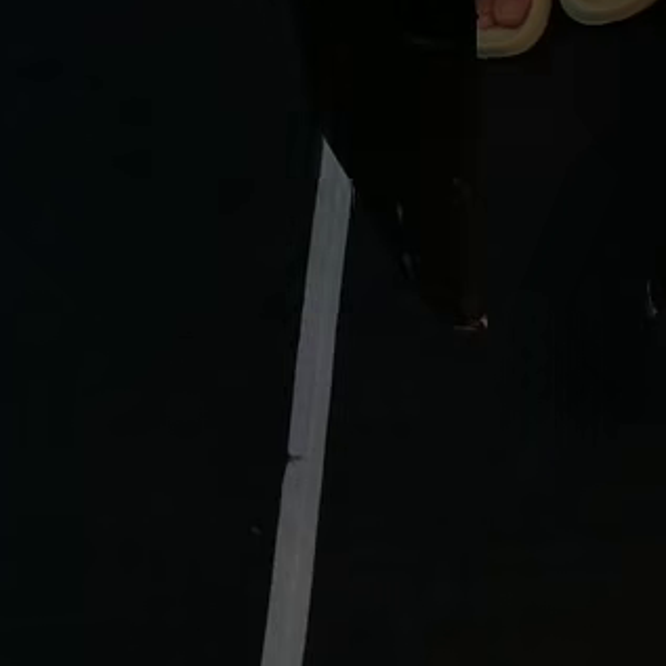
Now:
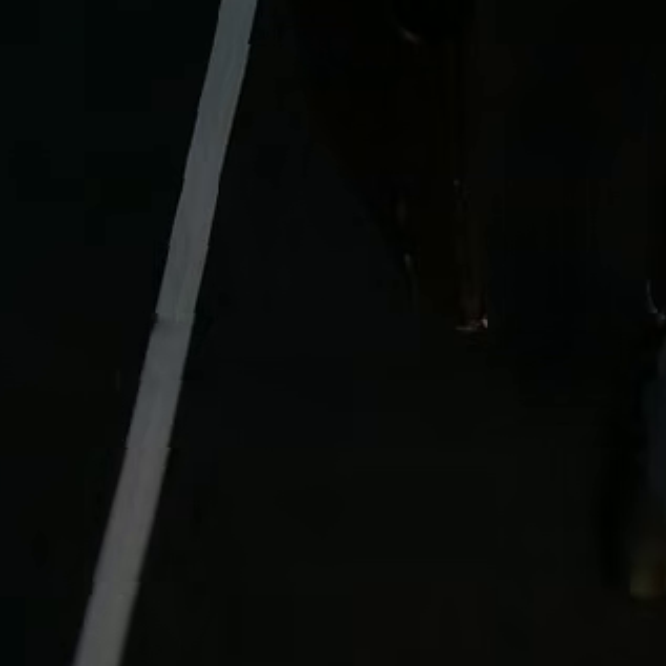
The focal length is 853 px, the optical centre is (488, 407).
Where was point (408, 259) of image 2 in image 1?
on the gripper
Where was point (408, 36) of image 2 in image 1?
on the gripper
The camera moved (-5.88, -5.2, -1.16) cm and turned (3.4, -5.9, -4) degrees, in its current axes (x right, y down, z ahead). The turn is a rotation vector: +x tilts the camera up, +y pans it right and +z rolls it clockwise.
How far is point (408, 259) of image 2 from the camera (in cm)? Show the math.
In image 1: it moves with the camera, so can't triangulate
Estimated depth: about 8.5 cm
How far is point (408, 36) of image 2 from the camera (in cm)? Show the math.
In image 1: it moves with the camera, so can't triangulate
Estimated depth: about 6.3 cm
